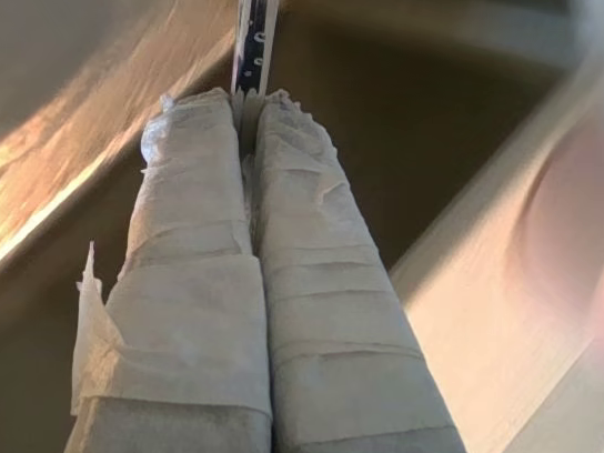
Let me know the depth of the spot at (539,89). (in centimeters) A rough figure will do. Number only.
36
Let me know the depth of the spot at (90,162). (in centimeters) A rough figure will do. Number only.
44
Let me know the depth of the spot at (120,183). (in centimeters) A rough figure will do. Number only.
43
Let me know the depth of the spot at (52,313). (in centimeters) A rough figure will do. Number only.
38
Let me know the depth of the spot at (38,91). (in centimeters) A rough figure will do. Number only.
41
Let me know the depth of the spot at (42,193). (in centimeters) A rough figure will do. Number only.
43
